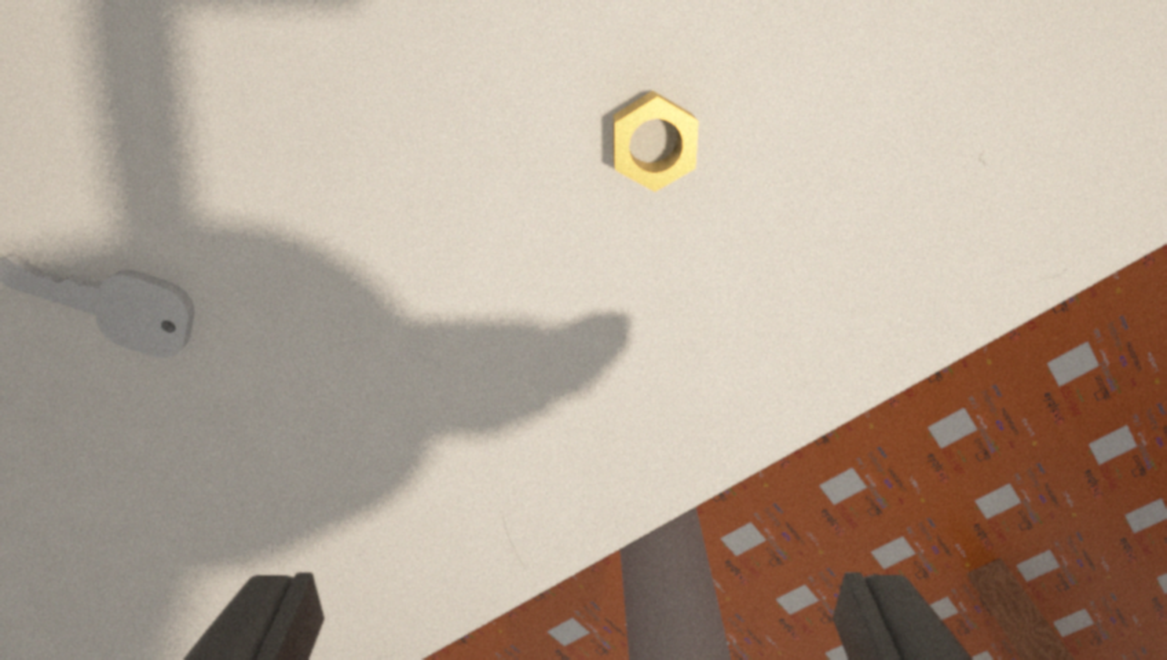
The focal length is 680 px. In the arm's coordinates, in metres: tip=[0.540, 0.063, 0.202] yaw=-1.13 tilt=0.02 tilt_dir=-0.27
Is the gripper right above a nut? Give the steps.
Nut: pixel (666, 165)
Where the gripper would land: (575, 286)
Error right in the image ≈ 0.022 m
Error up in the image ≈ 0.035 m
Image right, in the arm's axes = (cos(yaw), sin(yaw)) = (cos(-1.13), sin(-1.13)) = (0.427, -0.904)
Image up, in the arm's axes = (-sin(yaw), cos(yaw)) = (0.904, 0.427)
Move = error right × image right + error up × image up = 0.022 × (0.427, -0.904) + 0.035 × (0.904, 0.427) = (0.041, -0.005) m
New position = tip + move = (0.540, 0.063) + (0.041, -0.005) = (0.581, 0.058) m
Distance to move = √(0.041² + (-0.005)²) = 0.041 m
Lined up (within 0.02 m)? 0.041 ≥ 0.02, so no
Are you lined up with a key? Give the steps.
Key: pixel (116, 304)
Where the gripper would land: (575, 286)
Error right in the image ≈ -0.125 m
Error up in the image ≈ -0.004 m
Image right, in the arm's axes = (cos(yaw), sin(yaw)) = (cos(-1.13), sin(-1.13)) = (0.427, -0.904)
Image up, in the arm's axes = (-sin(yaw), cos(yaw)) = (0.904, 0.427)
Move = error right × image right + error up × image up = -0.125 × (0.427, -0.904) + (-0.004) × (0.904, 0.427) = (-0.057, 0.111) m
New position = tip + move = (0.540, 0.063) + (-0.057, 0.111) = (0.483, 0.174) m
Distance to move = √((-0.057)² + 0.111²) = 0.125 m
Lined up (within 0.02 m)? 0.125 ≥ 0.02, so no
